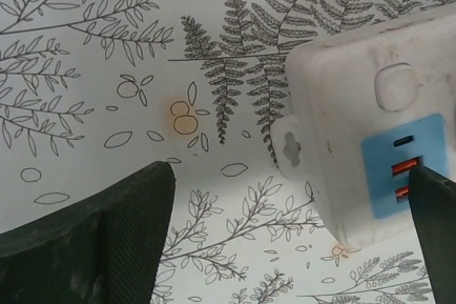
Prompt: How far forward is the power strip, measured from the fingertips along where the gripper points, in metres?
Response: 0.017 metres.

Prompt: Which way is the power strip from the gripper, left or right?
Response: Right for the power strip.

